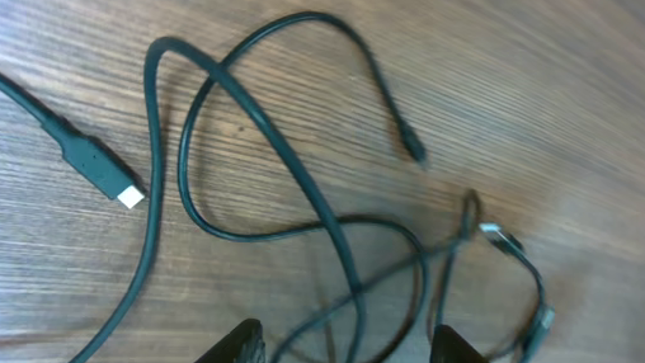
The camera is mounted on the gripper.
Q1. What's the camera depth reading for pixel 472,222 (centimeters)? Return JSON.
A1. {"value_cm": 23.8}

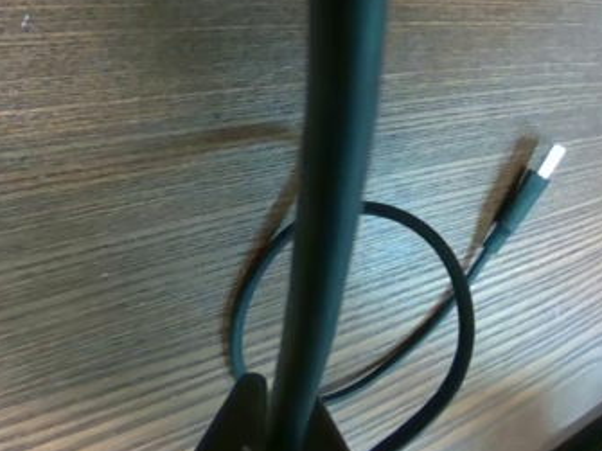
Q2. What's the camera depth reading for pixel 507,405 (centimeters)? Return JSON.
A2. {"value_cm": 34.6}

